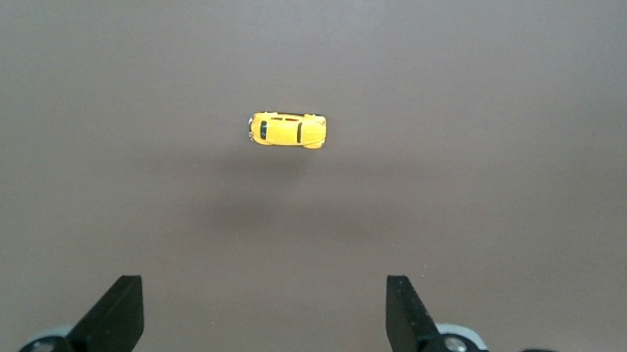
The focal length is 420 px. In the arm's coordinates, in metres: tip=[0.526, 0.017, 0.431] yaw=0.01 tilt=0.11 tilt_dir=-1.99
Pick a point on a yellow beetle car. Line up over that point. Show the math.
Yellow beetle car: pixel (286, 129)
Spot straight below the gripper: (298, 112)
Offset right in the image ≈ -0.015 m
Offset up in the image ≈ -0.019 m
Image right, in the arm's axes = (cos(yaw), sin(yaw)) = (cos(0.01), sin(0.01)) = (1.000, 0.010)
Image up, in the arm's axes = (-sin(yaw), cos(yaw)) = (-0.010, 1.000)
Move = offset right * image right + offset up * image up = -0.015 * (1.000, 0.010) + (-0.019) * (-0.010, 1.000) = (-0.015, -0.019) m
Target = tip + move = (0.526, 0.017) + (-0.015, -0.019) = (0.511, -0.002) m
Length of the move = sqrt((-0.015)^2 + (-0.019)^2) = 0.024 m
Lined up to begin with (within 0.02 m)? 0.024 >= 0.02, so no
